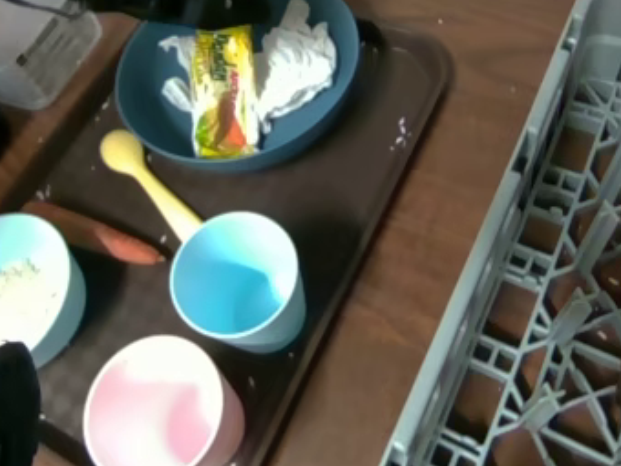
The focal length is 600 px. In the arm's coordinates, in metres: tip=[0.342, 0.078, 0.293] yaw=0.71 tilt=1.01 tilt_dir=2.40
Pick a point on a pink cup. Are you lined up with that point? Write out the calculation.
Pink cup: pixel (163, 408)
Spot straight below the gripper: below the image
Offset right in the image ≈ -0.125 m
Offset up in the image ≈ 0.043 m
Image right, in the arm's axes = (cos(yaw), sin(yaw)) = (cos(0.71), sin(0.71)) = (0.758, 0.652)
Image up, in the arm's axes = (-sin(yaw), cos(yaw)) = (-0.652, 0.758)
Move = offset right · image right + offset up · image up = -0.125 · (0.758, 0.652) + 0.043 · (-0.652, 0.758) = (-0.123, -0.049) m
Target = tip + move = (0.342, 0.078) + (-0.123, -0.049) = (0.219, 0.029) m
Length of the move = √((-0.123)² + (-0.049)²) = 0.132 m
Lined up (within 0.02 m)? 0.132 ≥ 0.02, so no
